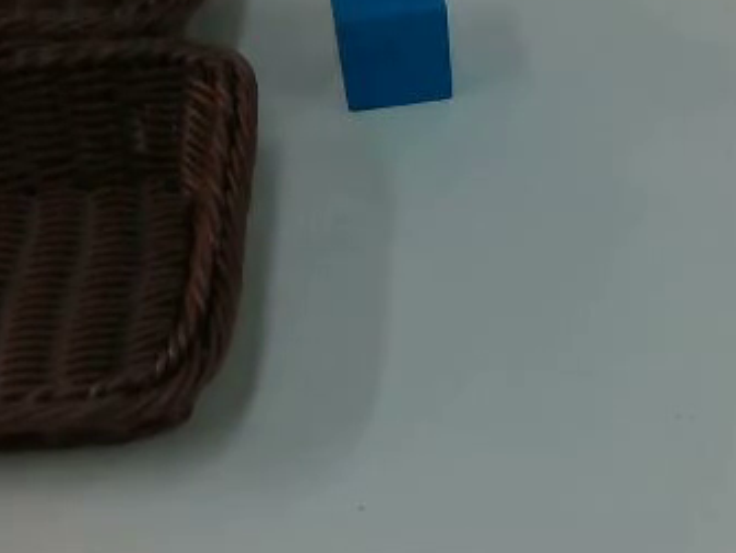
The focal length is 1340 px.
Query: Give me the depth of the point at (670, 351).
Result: 50.7 centimetres or so.
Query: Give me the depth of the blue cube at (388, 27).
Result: 59.6 centimetres or so.
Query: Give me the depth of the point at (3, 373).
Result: 51.4 centimetres or so.
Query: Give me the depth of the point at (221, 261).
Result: 47.6 centimetres or so.
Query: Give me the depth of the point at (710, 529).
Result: 44.8 centimetres or so.
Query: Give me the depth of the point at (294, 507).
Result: 47.2 centimetres or so.
